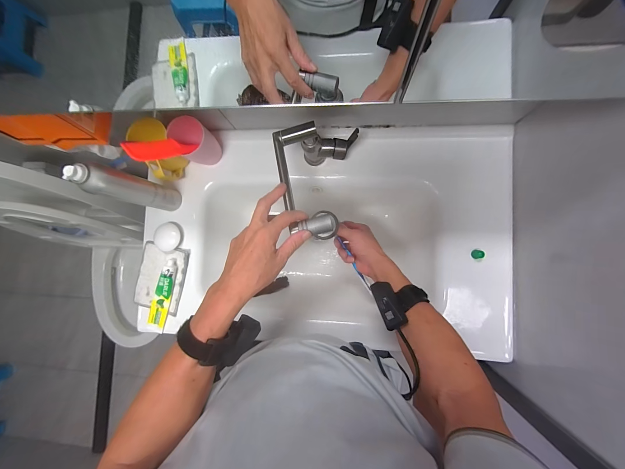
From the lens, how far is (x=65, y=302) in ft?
4.611

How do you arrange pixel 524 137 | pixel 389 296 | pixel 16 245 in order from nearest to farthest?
pixel 389 296 → pixel 524 137 → pixel 16 245

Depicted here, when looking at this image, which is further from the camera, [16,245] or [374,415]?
[16,245]

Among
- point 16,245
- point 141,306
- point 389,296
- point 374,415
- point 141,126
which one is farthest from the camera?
point 16,245

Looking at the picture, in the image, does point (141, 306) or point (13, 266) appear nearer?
point (141, 306)

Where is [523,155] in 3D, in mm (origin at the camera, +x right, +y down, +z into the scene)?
(389, -145, 487)

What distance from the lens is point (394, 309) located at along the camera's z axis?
38.8 cm

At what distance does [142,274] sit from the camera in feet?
2.006

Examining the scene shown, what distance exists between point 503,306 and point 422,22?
0.514 metres

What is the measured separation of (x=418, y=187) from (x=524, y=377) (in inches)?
15.77

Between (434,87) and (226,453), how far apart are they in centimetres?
70.0

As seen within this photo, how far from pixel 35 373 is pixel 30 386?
0.057 m

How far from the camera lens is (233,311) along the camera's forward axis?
13.33 inches

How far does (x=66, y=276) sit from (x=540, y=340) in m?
1.992

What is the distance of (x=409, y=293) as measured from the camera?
415 mm

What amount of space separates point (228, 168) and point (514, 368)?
0.721 m

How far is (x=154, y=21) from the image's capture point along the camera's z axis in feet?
5.069

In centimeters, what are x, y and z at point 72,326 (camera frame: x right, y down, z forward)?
(-130.4, 49.8, 143.1)

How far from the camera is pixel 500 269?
0.507m

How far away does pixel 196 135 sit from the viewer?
55.0 cm

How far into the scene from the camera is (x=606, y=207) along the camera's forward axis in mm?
341

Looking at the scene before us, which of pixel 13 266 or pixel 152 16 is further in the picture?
pixel 152 16

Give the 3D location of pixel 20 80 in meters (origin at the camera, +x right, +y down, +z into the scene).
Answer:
(-1.540, -0.810, 1.390)
